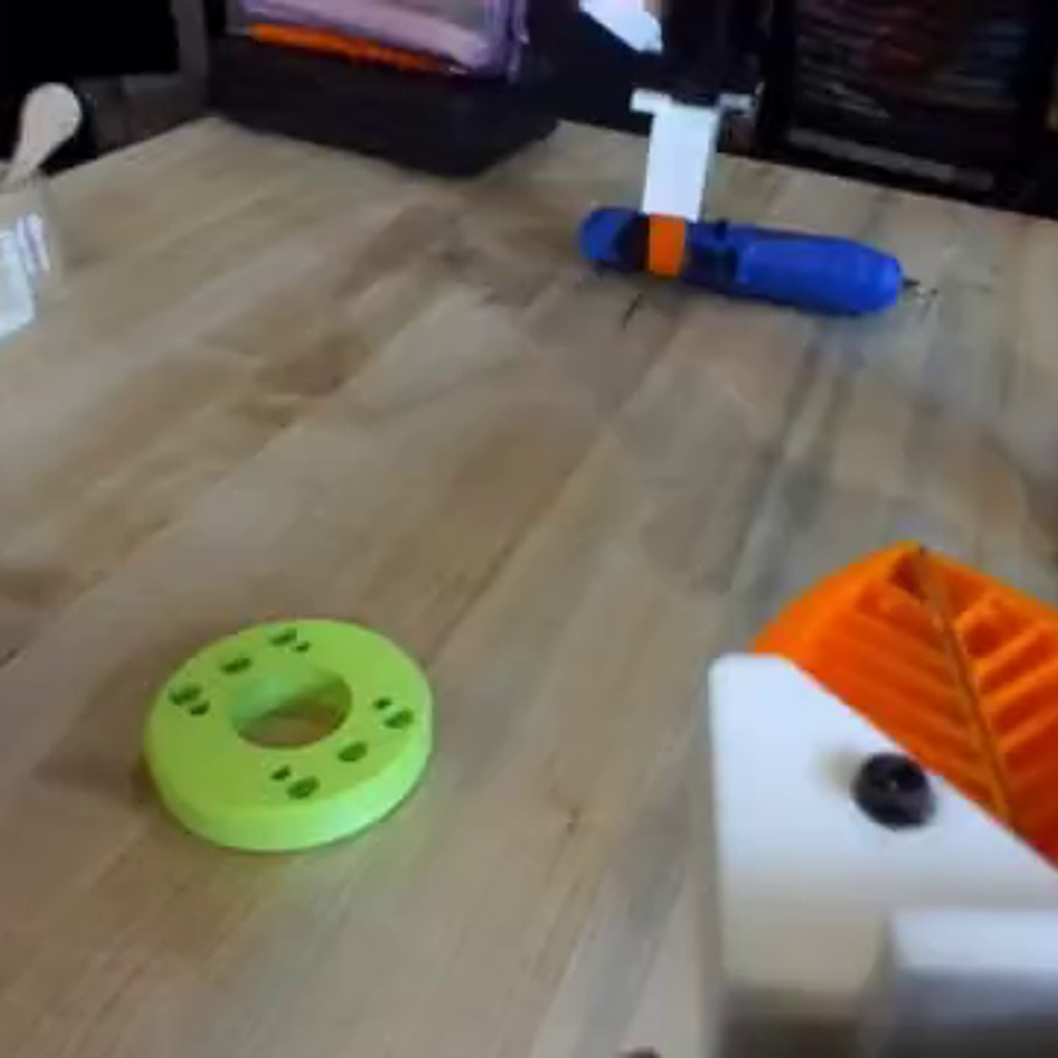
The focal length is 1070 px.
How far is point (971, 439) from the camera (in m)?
0.578
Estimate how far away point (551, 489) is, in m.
0.497
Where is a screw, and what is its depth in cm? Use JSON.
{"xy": [891, 794], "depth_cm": 11.0}
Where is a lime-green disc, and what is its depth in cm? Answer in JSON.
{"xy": [318, 677], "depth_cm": 36.3}
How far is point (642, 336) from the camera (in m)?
0.637
